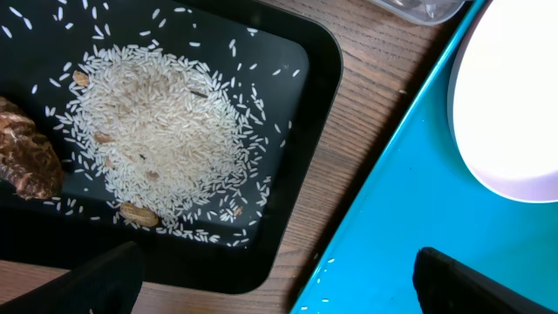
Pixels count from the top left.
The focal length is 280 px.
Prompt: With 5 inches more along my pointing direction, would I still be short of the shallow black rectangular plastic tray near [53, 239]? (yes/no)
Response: No

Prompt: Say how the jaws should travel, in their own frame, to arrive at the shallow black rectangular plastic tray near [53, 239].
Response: The gripper should go 6.3 inches left, 2.7 inches down and 3.3 inches forward.

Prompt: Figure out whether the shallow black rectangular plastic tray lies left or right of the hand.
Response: Going by the photo, left.

